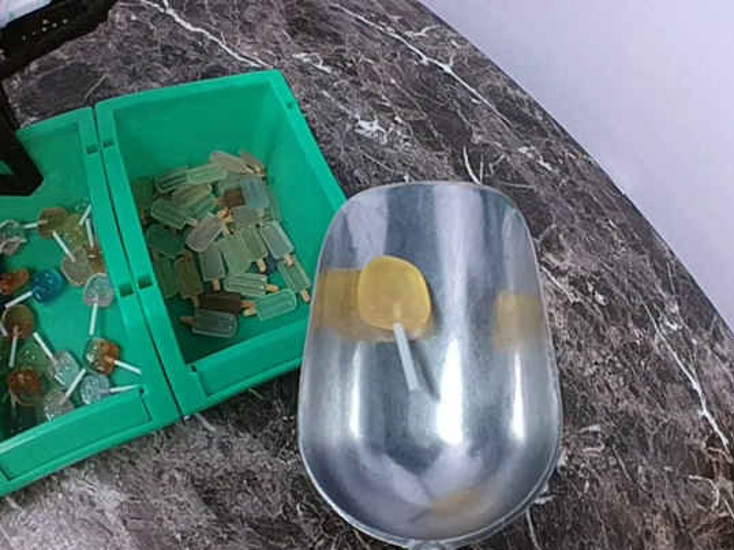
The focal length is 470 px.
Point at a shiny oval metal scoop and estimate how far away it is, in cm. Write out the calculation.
Pixel: (431, 463)
Edges: (299, 418), (561, 418)
Span in pixels = 561 - 299 = 262 px
True span: about 5.6 cm
Depth = focal length * true span / span in pixels = 470 * 5.6 / 262 = 10.0 cm
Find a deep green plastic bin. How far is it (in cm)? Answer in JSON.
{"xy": [156, 133], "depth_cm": 24.3}
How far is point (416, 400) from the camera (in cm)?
9.8
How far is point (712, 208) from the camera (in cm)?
46.8
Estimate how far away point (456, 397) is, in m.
0.10
